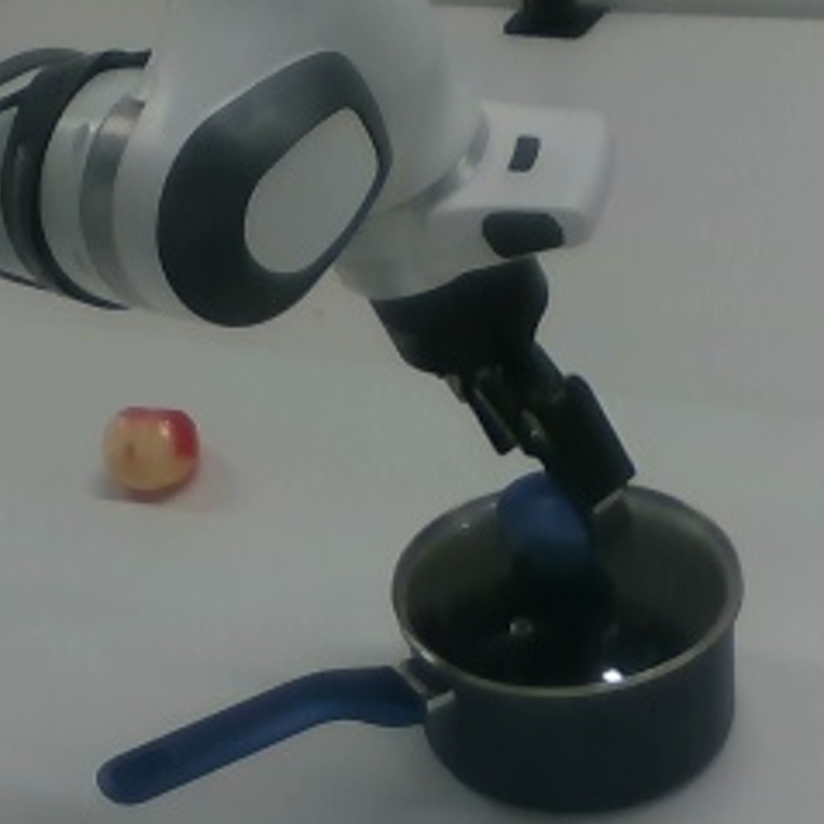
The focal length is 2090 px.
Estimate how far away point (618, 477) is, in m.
0.921
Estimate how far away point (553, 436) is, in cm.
90.0
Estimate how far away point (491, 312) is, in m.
0.897
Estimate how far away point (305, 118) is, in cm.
77.3
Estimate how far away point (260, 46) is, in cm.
77.9
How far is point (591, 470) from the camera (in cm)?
93.2
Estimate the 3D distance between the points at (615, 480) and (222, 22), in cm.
28.2
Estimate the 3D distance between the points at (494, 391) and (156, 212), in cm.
23.5
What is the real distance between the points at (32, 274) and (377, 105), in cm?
15.6
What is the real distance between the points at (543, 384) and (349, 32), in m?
0.195
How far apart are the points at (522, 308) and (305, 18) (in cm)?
18.3
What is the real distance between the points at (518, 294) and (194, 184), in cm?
19.8
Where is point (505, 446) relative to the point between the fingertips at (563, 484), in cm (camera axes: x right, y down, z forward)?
-2.4, -1.8, 3.1
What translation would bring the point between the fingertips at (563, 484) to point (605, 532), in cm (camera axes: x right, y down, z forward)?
1.2, 2.2, -4.6
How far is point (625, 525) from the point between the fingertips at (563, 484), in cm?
5.7
